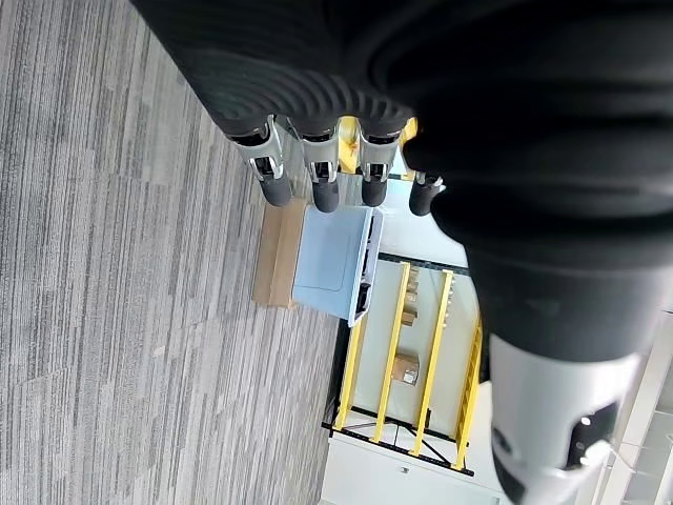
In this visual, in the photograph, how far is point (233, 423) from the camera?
4.043ft

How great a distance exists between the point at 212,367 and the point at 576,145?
1.13m

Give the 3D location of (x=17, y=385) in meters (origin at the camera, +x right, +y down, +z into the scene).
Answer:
(-0.555, 0.194, 0.555)

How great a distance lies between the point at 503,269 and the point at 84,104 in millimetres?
711

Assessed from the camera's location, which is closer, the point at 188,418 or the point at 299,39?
the point at 299,39

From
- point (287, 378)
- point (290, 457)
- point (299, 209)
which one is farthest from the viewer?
point (290, 457)

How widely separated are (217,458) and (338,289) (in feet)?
2.37

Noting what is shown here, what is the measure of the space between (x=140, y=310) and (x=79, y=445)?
289mm

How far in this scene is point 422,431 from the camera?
8.181 ft

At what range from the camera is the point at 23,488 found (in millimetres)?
575

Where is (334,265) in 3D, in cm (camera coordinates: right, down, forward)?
(-3.2, -2.0, 115.4)

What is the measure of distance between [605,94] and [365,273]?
4.233 feet

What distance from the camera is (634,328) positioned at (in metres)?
0.11

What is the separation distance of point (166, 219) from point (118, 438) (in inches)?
20.29

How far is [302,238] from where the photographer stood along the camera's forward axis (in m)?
1.19

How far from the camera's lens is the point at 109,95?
1.888 ft

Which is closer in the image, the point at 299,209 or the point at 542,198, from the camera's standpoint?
the point at 542,198

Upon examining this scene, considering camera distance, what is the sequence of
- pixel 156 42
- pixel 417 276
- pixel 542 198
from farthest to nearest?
pixel 417 276
pixel 156 42
pixel 542 198

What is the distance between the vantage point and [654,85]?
0.205ft

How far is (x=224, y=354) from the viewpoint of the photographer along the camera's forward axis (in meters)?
1.09

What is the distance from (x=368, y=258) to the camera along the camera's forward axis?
1387 millimetres

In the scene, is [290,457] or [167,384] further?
[290,457]

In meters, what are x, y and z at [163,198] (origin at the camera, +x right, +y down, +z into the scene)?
(-0.406, -0.165, 0.745)
